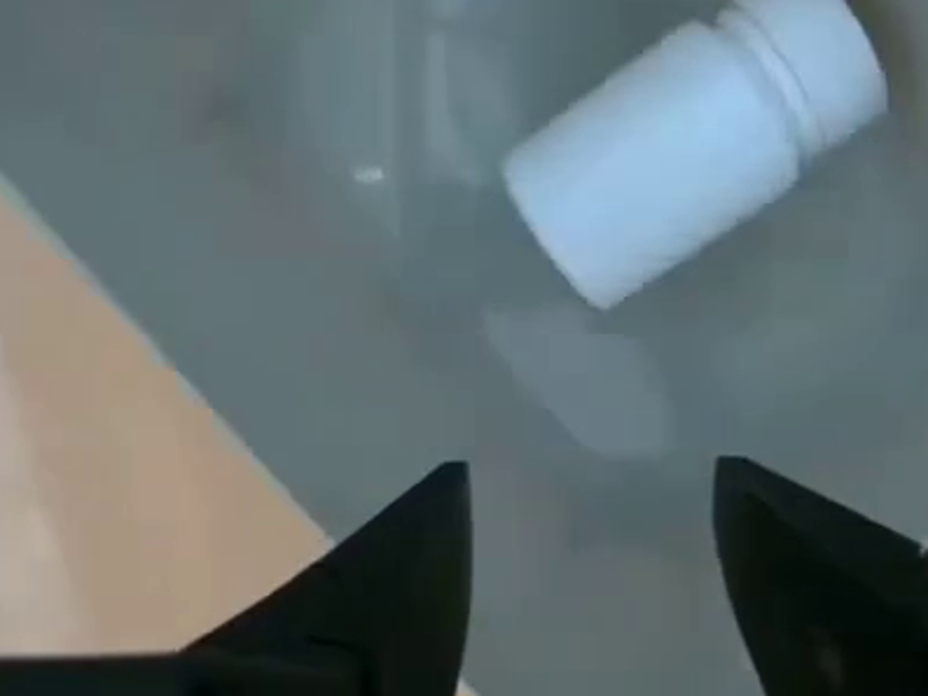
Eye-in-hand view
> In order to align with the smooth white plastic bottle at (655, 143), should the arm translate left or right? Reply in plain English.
Relative to the end effector, the smooth white plastic bottle at (655, 143) falls on the right.
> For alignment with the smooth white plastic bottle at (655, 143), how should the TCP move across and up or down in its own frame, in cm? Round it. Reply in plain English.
In gripper coordinates, pointing the fingers straight at the smooth white plastic bottle at (655, 143) calls for a shift of 2 cm to the right and 4 cm up.
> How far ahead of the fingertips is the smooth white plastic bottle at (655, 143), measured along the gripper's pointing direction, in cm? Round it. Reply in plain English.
Projected onto the approach axis, the distance from the fingertips to the smooth white plastic bottle at (655, 143) comes to 5 cm.
